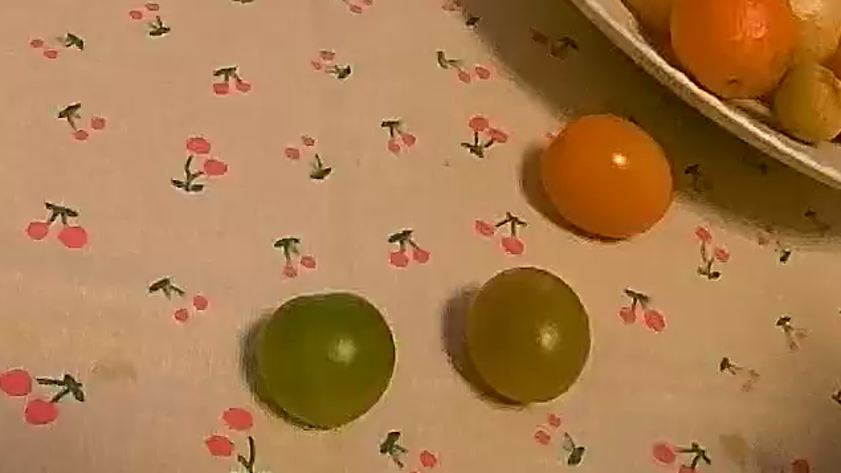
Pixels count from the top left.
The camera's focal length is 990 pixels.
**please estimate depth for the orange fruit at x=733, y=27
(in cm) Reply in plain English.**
It's roughly 26.9 centimeters from the lens.

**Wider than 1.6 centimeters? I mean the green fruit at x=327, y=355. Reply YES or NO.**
YES

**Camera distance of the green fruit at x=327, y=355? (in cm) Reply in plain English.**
The depth is 19.4 centimeters.

